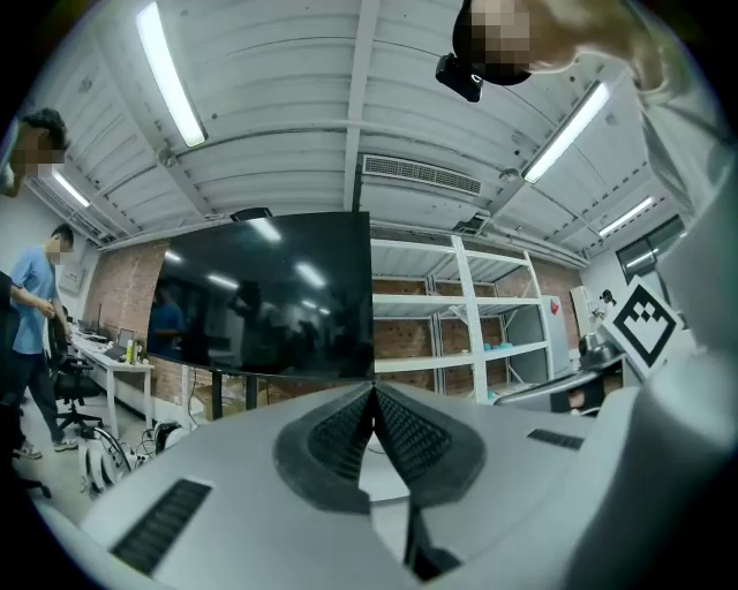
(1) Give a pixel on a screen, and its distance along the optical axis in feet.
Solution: <266, 296>, 2.0 feet
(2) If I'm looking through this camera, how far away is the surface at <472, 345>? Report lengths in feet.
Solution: 3.5 feet
